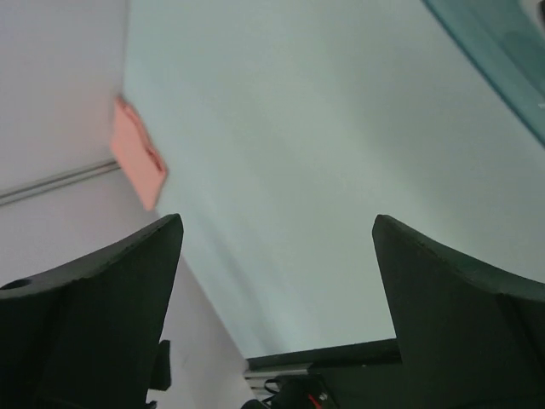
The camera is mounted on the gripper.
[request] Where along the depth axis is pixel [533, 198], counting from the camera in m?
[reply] 0.246m
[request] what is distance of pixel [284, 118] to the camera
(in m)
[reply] 0.391m
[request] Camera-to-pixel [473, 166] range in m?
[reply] 0.267m
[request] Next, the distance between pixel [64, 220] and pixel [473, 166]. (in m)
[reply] 1.023m
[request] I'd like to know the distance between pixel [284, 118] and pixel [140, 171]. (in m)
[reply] 0.481m
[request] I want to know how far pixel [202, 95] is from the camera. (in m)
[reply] 0.488m
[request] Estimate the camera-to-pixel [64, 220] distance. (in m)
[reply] 0.942m
